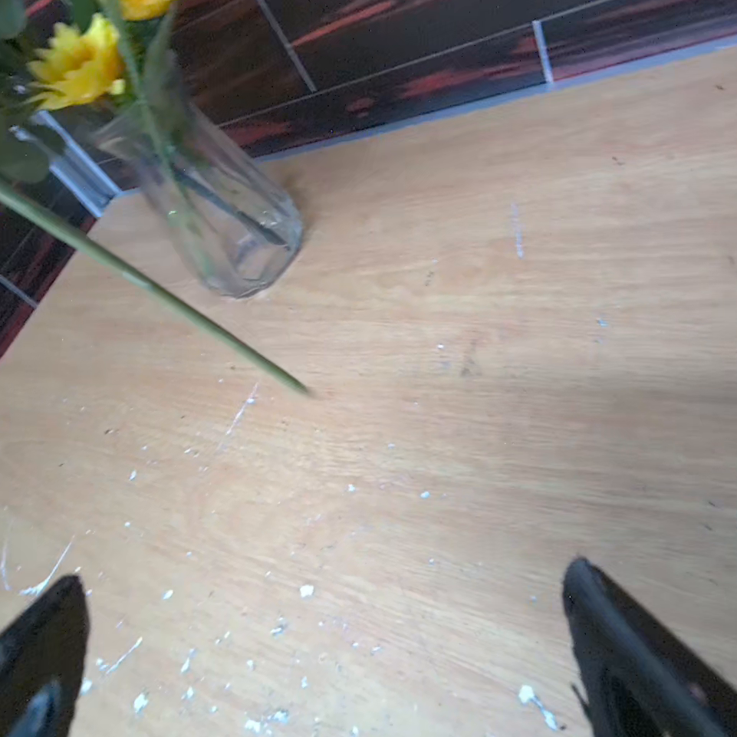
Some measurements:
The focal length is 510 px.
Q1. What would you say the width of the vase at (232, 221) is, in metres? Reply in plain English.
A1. Measured across, the vase at (232, 221) comes to 0.085 m.

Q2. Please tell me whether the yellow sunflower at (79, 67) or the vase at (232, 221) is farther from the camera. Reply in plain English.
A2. Comparing the vase at (232, 221) and the yellow sunflower at (79, 67), the more distant object is the vase.

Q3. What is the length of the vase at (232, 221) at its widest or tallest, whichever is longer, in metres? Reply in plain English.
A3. The span of the vase at (232, 221) along its longest direction is 0.175 m.

